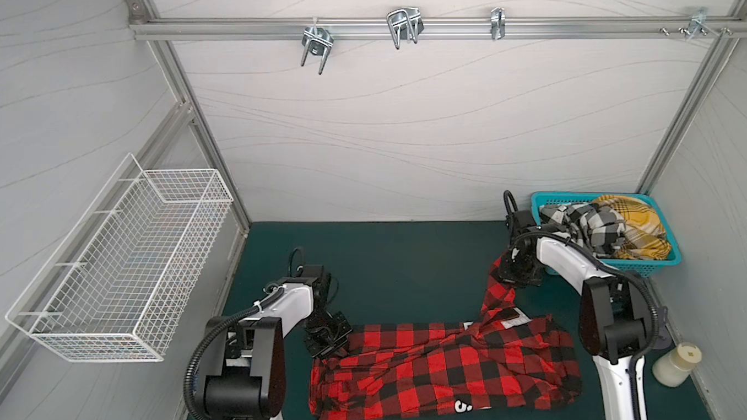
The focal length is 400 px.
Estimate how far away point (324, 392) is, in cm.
88.0
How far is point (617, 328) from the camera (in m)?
0.63
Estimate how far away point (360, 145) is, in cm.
107.7
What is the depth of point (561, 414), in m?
0.87
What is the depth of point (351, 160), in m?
1.10
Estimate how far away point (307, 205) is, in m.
1.24
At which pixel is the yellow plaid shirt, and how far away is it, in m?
(644, 237), 1.069 m
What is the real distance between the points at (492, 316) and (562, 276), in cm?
27.5
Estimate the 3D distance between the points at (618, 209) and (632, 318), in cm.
56.9
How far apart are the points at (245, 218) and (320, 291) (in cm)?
63.8
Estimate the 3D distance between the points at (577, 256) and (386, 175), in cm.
61.4
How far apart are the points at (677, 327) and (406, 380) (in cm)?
73.7
